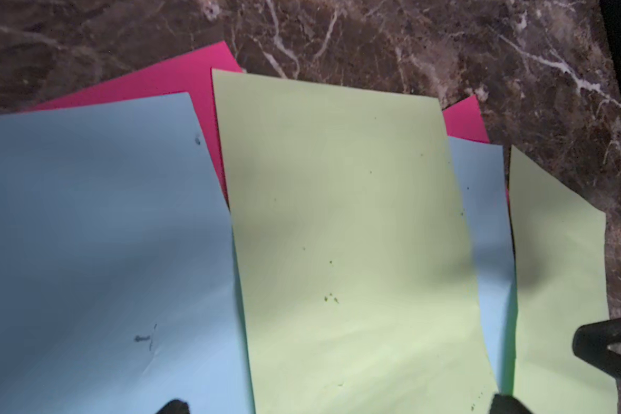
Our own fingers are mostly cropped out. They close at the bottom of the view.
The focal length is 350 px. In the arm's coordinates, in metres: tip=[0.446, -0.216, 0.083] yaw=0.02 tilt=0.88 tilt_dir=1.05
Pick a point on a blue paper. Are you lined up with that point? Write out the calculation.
Blue paper: pixel (37, 269)
Where the gripper would land if lowered straight down: (255, 376)
Gap right in the image: about -0.076 m
Gap up in the image: about 0.037 m
Image right, in the arm's axes = (cos(yaw), sin(yaw)) = (cos(0.02), sin(0.02)) = (1.000, 0.020)
Image up, in the arm's axes = (-sin(yaw), cos(yaw)) = (-0.020, 1.000)
Move = gap right * image right + gap up * image up = -0.076 * (1.000, 0.020) + 0.037 * (-0.020, 1.000) = (-0.077, 0.035) m
Target = tip + move = (0.446, -0.216) + (-0.077, 0.035) = (0.369, -0.181) m
Length of the move = sqrt((-0.077)^2 + 0.035^2) = 0.085 m
Lined up (within 0.02 m)? 0.085 >= 0.02, so no
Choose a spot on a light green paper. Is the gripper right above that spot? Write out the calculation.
Light green paper: pixel (370, 373)
Where the gripper would land if lowered straight down: (255, 376)
Gap right in the image: about 0.059 m
Gap up in the image: about -0.004 m
Image right, in the arm's axes = (cos(yaw), sin(yaw)) = (cos(0.02), sin(0.02)) = (1.000, 0.020)
Image up, in the arm's axes = (-sin(yaw), cos(yaw)) = (-0.020, 1.000)
Move = gap right * image right + gap up * image up = 0.059 * (1.000, 0.020) + (-0.004) * (-0.020, 1.000) = (0.059, -0.003) m
Target = tip + move = (0.446, -0.216) + (0.059, -0.003) = (0.505, -0.219) m
Length of the move = sqrt(0.059^2 + (-0.003)^2) = 0.059 m
Lined up (within 0.02 m)? 0.059 >= 0.02, so no
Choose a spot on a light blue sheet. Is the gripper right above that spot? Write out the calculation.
Light blue sheet: pixel (476, 157)
Where the gripper would land if lowered straight down: (255, 376)
Gap right in the image: about 0.153 m
Gap up in the image: about 0.122 m
Image right, in the arm's axes = (cos(yaw), sin(yaw)) = (cos(0.02), sin(0.02)) = (1.000, 0.020)
Image up, in the arm's axes = (-sin(yaw), cos(yaw)) = (-0.020, 1.000)
Move = gap right * image right + gap up * image up = 0.153 * (1.000, 0.020) + 0.122 * (-0.020, 1.000) = (0.151, 0.125) m
Target = tip + move = (0.446, -0.216) + (0.151, 0.125) = (0.597, -0.091) m
Length of the move = sqrt(0.151^2 + 0.125^2) = 0.196 m
Lined up (within 0.02 m)? 0.196 >= 0.02, so no
